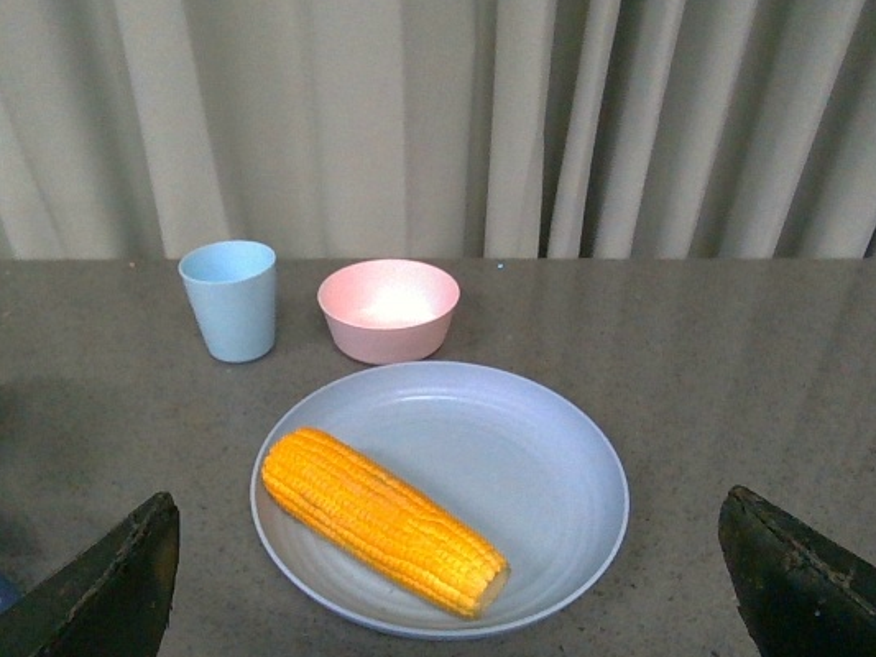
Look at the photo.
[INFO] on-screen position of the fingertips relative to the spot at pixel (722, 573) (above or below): above
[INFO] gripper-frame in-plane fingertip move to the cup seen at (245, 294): 13 cm to the left; 14 cm down
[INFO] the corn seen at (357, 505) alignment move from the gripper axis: 3 cm to the left; 18 cm down
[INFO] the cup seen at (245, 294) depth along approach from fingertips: 40 cm
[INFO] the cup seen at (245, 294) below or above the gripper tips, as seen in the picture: above
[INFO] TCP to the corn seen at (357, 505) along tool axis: 20 cm
